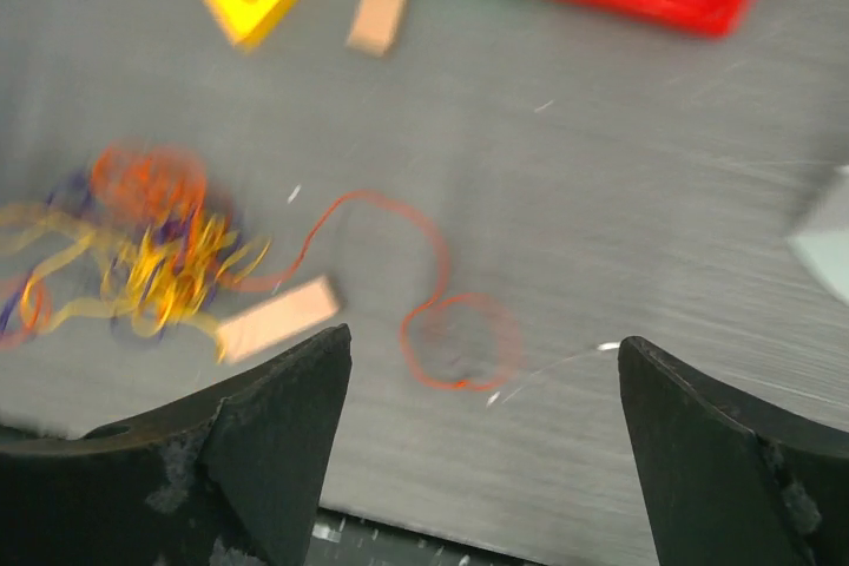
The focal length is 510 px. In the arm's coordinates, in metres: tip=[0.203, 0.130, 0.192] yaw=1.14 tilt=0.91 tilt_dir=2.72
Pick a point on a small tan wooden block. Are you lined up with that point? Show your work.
Small tan wooden block: pixel (285, 315)
Going straight down, the gripper lands at: (490, 318)
Offset right in the image: about -0.129 m
Offset up in the image: about 0.001 m
Image right, in the arm's axes = (cos(yaw), sin(yaw)) = (cos(1.14), sin(1.14)) = (0.418, 0.909)
Image up, in the arm's axes = (-sin(yaw), cos(yaw)) = (-0.909, 0.418)
Move = offset right * image right + offset up * image up = -0.129 * (0.418, 0.909) + 0.001 * (-0.909, 0.418) = (-0.055, -0.117) m
Target = tip + move = (0.203, 0.130) + (-0.055, -0.117) = (0.148, 0.013) m
Length of the move = sqrt((-0.055)^2 + (-0.117)^2) = 0.129 m
Lined up (within 0.02 m)? 0.129 >= 0.02, so no
